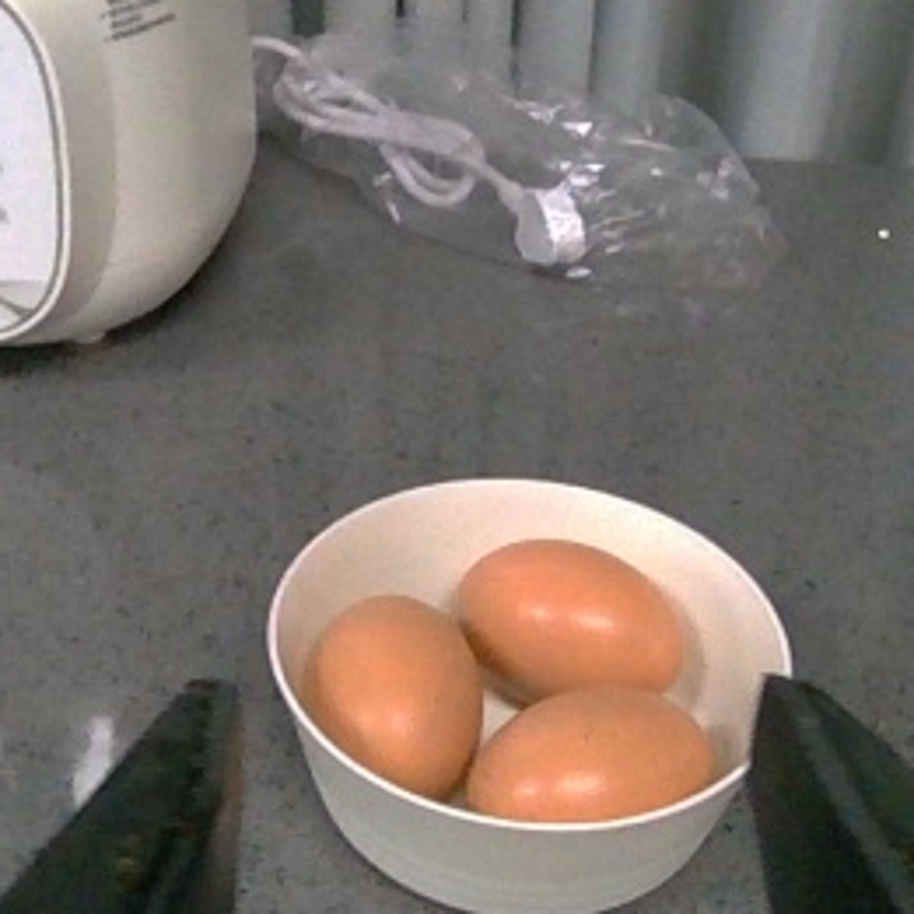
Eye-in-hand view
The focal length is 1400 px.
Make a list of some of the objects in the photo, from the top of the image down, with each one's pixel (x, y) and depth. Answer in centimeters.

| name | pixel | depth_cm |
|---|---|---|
| clear plastic bag | [453, 145] | 61.7 |
| white power cord | [435, 159] | 61.9 |
| brown egg | [548, 618] | 33.7 |
| brown egg | [393, 681] | 31.3 |
| brown egg | [593, 751] | 29.1 |

